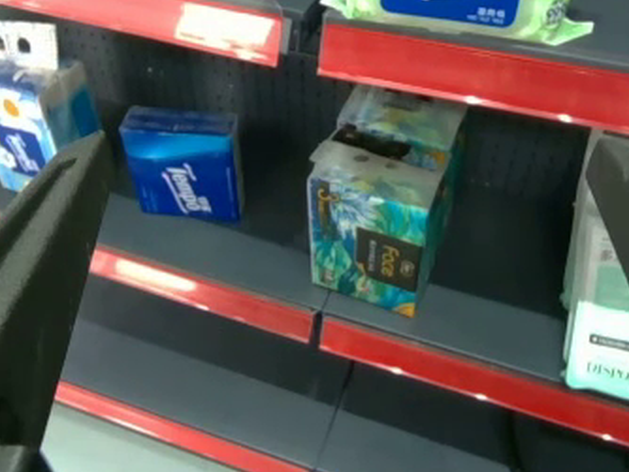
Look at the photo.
A straight line from the blue tissue pack located at (181, 143) to the teal box located at (31, 106) would be 19.9 cm long.
The camera sees the blue tissue pack located at (181, 143) at a depth of 77.4 cm.
The span of the blue tissue pack located at (181, 143) from edge to edge is 14.8 cm.
